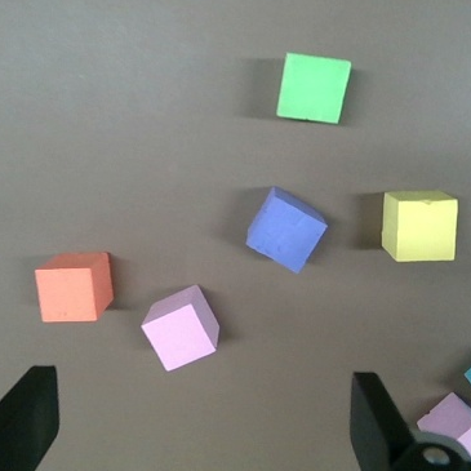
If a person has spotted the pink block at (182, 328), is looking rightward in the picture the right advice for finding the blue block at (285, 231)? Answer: Yes
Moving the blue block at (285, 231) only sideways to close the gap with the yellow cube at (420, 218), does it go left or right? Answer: Right
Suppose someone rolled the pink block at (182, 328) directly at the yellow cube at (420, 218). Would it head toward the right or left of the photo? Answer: Right
